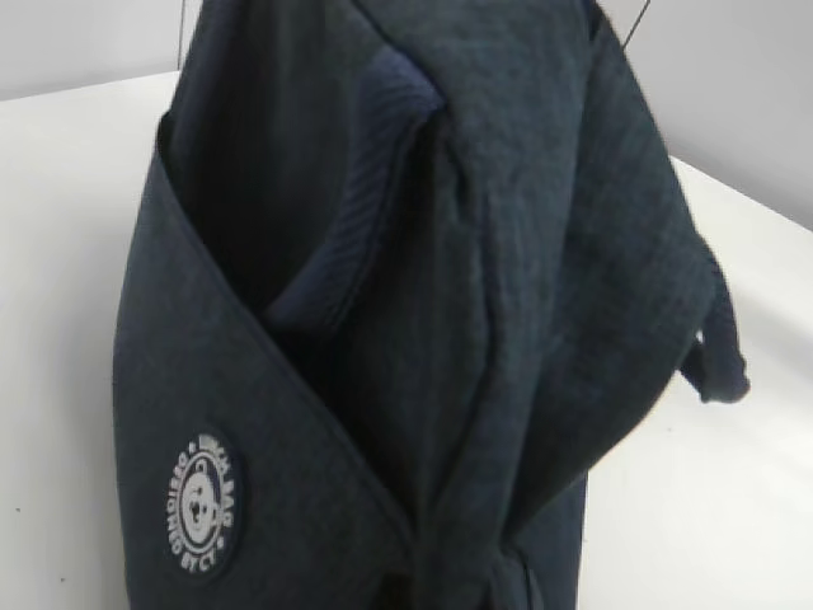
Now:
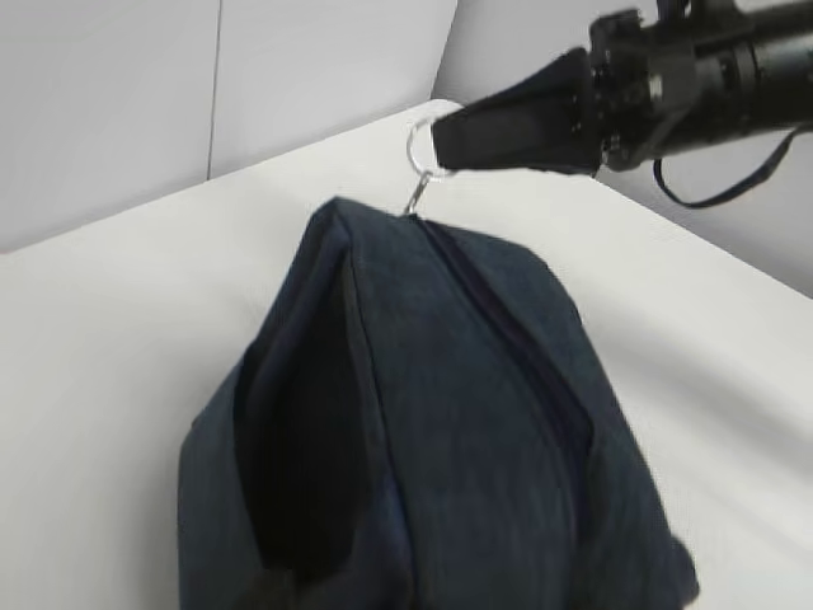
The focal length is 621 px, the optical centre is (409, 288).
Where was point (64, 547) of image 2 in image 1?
out of view
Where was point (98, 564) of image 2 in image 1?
out of view
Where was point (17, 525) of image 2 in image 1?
out of view
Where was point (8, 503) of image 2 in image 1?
out of view
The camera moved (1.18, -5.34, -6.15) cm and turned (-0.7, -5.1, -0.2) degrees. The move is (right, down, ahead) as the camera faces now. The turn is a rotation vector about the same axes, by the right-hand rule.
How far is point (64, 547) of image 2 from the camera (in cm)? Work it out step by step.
In image 1: out of view, so can't triangulate
Depth by eye: about 31.1 cm
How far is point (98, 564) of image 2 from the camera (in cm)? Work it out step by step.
In image 1: out of view, so can't triangulate
Depth by eye: about 31.2 cm
